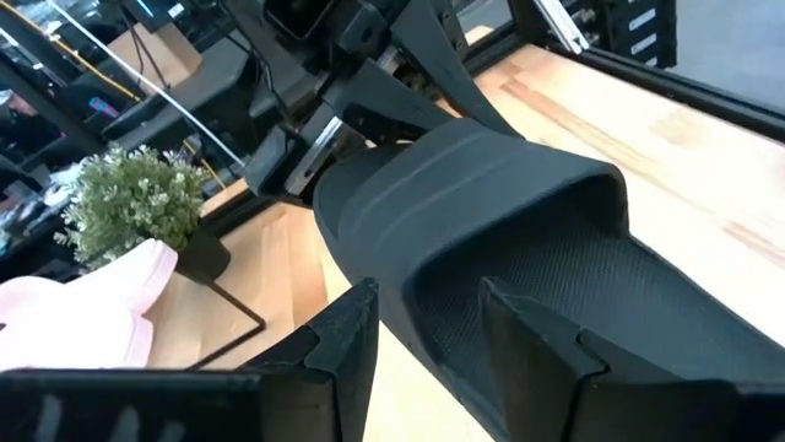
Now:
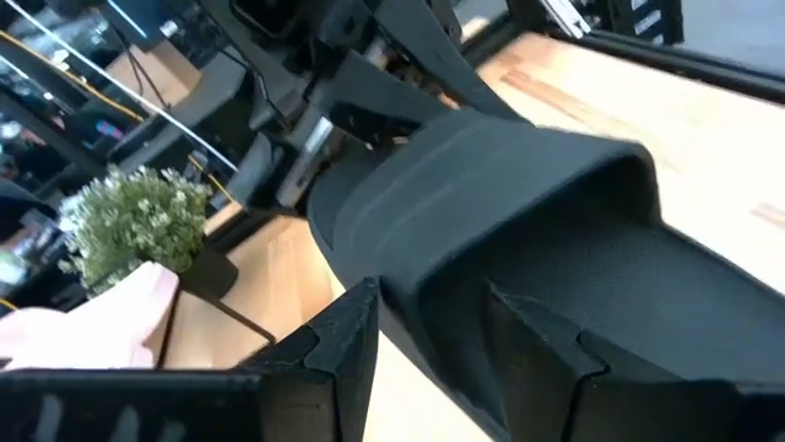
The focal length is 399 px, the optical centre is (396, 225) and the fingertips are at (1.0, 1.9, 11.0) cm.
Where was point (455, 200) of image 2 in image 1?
[452, 202]
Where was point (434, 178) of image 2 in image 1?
[435, 180]
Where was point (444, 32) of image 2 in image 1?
[452, 48]
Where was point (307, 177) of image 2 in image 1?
[314, 168]
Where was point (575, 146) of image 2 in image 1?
[558, 162]
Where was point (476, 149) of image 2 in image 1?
[474, 157]
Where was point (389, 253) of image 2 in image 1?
[389, 246]
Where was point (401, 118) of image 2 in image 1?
[407, 123]
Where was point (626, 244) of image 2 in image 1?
[597, 252]
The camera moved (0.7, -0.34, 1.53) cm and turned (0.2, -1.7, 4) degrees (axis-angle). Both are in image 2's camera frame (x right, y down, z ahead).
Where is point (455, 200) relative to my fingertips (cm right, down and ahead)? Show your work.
Same point in image 1: (452, 202)
Lens distortion: small
Corrected for the turn = (452, 202) rotated by (-0.2, 1.7, -4) degrees = (462, 199)
Disparity in x = 462 - 455 = 7 px, too small to triangulate
Depth: about 10.9 cm
Right of the camera = (x - centre x) * depth / focal length = (455 - 396) * 10.9 / 399 = 1.6 cm
Down from the camera = (y - centre y) * depth / focal length = (200 - 225) * 10.9 / 399 = -0.7 cm
From the fingertips = (right, down, depth) - fingertips = (1.6, -0.7, 10.9) - (1.0, 1.9, 11.0) = (0.6, -2.6, -0.1) cm
Is that point where the fingertips would close? no
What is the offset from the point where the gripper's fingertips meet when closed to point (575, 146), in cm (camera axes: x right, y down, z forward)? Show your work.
Same point in image 1: (558, 162)
Lens distortion: small
Corrected for the turn = (558, 162) rotated by (-0.2, 1.7, -4) degrees = (567, 151)
Disparity in x = 567 - 575 = -8 px, too small to triangulate
Depth: about 10.6 cm
Right of the camera = (x - centre x) * depth / focal length = (575 - 396) * 10.6 / 399 = 4.8 cm
Down from the camera = (y - centre y) * depth / focal length = (146 - 225) * 10.6 / 399 = -2.1 cm
From the fingertips = (right, down, depth) - fingertips = (4.8, -2.1, 10.6) - (1.0, 1.9, 11.0) = (3.8, -4.0, -0.4) cm
Is that point where the fingertips would close? no
